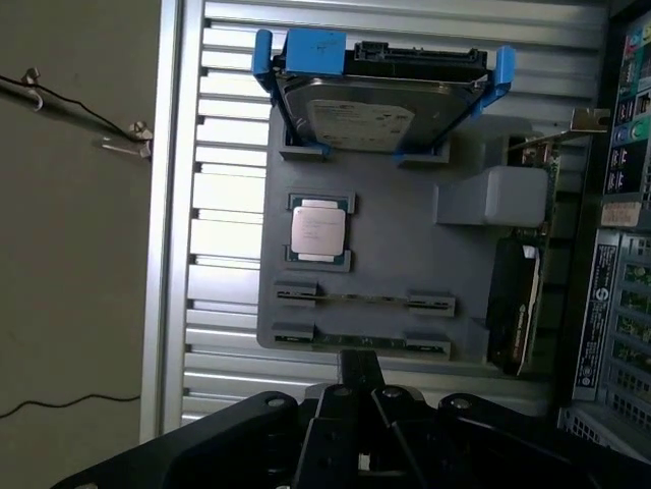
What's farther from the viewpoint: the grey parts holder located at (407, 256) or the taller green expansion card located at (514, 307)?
grey parts holder
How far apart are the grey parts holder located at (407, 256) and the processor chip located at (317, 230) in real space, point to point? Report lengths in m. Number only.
0.079
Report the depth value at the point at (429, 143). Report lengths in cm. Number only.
28.4
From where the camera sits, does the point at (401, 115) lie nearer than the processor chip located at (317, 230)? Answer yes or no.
Yes.
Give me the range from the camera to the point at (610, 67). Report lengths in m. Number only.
0.310
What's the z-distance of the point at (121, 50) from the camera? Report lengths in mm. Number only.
1161
